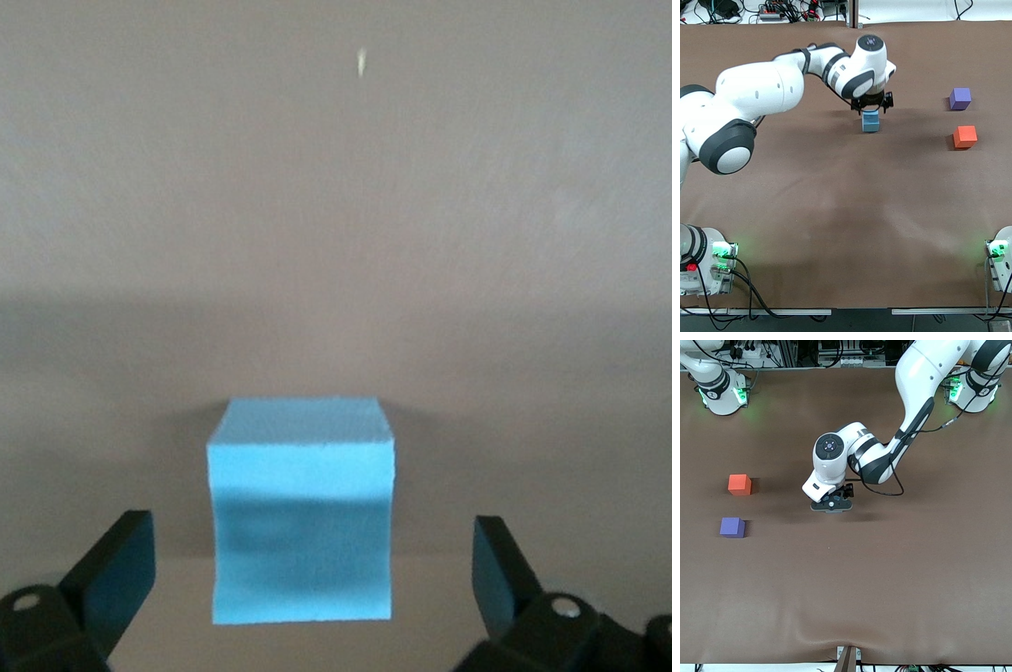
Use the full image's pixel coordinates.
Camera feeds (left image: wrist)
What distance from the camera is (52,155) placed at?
0.655ft

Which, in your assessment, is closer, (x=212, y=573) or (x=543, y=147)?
(x=543, y=147)

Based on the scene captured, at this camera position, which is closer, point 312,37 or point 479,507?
point 312,37

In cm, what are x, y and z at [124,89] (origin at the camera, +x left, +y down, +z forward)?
(7.6, -8.9, 19.7)

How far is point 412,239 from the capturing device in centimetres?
20.7

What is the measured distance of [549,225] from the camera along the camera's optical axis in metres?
0.207

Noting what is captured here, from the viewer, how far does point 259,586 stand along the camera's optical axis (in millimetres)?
165

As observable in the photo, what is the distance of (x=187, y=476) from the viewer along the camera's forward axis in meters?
0.217

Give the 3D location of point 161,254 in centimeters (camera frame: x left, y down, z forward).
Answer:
(6.5, -3.1, 20.5)

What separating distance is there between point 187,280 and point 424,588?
0.520ft

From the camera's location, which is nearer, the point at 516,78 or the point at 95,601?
the point at 95,601

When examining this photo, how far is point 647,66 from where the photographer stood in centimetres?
20.0

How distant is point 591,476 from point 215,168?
194 mm

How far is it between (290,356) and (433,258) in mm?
67

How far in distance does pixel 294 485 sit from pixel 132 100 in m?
0.148

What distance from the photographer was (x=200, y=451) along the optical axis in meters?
0.215

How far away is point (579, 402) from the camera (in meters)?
0.216
